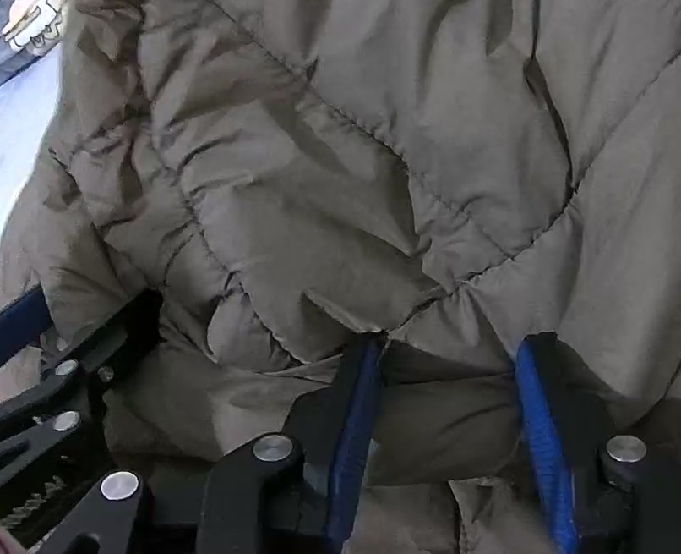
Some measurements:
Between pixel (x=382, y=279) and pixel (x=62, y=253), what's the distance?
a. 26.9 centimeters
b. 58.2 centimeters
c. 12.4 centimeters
c

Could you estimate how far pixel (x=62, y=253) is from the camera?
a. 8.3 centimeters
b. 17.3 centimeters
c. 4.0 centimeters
b

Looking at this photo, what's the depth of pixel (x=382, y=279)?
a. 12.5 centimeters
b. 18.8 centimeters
a

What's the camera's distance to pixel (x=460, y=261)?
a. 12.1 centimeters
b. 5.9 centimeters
a

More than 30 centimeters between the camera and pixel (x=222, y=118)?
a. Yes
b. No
b

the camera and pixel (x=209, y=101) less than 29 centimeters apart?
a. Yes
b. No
a

